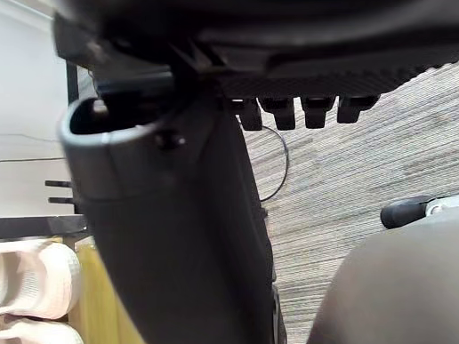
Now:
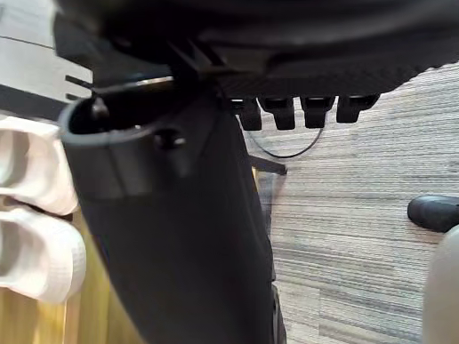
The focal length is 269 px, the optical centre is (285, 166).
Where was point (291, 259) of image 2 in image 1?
[292, 297]
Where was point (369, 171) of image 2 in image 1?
[339, 193]
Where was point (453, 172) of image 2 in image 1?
[408, 175]
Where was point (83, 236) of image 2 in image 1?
[79, 331]
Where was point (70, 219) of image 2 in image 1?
[66, 319]
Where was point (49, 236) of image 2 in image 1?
[49, 341]
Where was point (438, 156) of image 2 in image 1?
[391, 164]
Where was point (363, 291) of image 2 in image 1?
hidden
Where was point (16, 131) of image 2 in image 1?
[5, 252]
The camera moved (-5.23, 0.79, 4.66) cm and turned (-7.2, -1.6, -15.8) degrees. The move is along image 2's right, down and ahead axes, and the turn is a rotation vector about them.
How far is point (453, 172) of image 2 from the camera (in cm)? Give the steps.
Same point in image 1: (408, 175)
Lens distortion: small
Corrected for the turn = (408, 175) rotated by (7.2, 1.6, 15.8) degrees = (414, 176)
Disparity in x = 414 - 453 = -39 px
Pixels from centre = 414 - 285 = 129 px
Depth = (focal length · move right - pixels from centre · move ahead) / disparity = (269 · (-5.23) - 129 · 4.66) / (-39) = (-1406.87 - 601.14) / (-39) = -2008.01 / (-39) = 51.5 cm
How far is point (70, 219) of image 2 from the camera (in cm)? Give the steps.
Same point in image 1: (66, 319)
Lens distortion: small
Corrected for the turn = (66, 319) rotated by (7.2, 1.6, 15.8) degrees = (61, 216)
Disparity in x = 61 - 70 = -9 px, too small to triangulate
Estimated depth ≈ 27.9 cm
